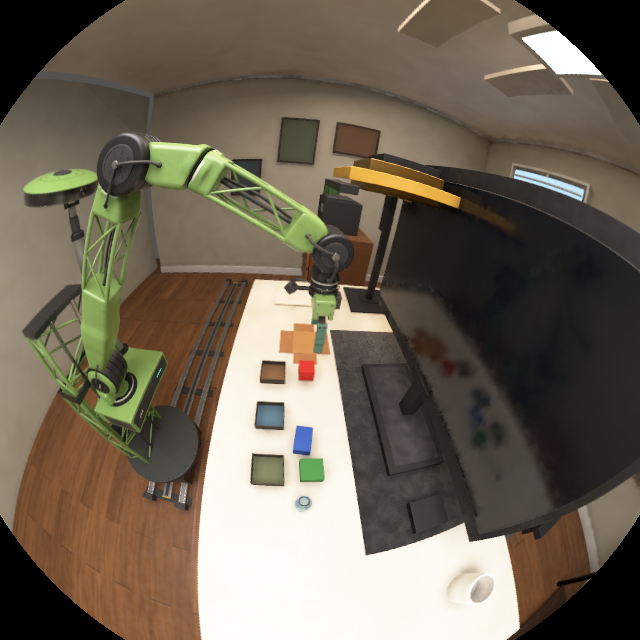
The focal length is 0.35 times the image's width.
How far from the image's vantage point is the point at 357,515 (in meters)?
0.435

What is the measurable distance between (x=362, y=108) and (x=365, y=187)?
2683mm

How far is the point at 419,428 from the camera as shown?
64.2cm

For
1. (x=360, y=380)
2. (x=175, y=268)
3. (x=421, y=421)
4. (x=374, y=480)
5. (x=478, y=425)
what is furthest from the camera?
(x=175, y=268)

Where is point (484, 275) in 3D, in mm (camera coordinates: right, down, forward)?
(338, -91, 372)

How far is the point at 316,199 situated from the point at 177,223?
77.30 inches

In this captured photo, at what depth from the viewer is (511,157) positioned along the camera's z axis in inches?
65.72

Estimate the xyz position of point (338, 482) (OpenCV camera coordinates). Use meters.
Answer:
(0.051, 0.452, 0.514)

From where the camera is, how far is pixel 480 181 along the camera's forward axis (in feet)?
1.128

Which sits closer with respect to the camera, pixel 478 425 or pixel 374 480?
pixel 478 425

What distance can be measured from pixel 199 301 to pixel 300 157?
2.109 m

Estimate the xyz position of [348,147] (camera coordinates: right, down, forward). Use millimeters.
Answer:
(345, -2087, 2163)

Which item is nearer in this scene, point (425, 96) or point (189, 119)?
point (425, 96)

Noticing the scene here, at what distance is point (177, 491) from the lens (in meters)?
0.881

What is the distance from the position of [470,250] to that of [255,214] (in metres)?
0.472

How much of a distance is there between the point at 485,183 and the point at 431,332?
16.05 inches

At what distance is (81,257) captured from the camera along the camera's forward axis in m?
0.447

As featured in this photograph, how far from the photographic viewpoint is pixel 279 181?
7.870 ft

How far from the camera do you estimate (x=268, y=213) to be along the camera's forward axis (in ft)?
8.671

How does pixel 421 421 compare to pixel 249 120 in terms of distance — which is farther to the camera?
pixel 249 120

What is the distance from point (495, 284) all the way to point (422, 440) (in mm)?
528

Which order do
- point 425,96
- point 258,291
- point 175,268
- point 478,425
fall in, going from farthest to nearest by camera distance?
point 175,268, point 425,96, point 258,291, point 478,425

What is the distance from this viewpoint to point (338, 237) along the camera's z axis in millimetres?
412
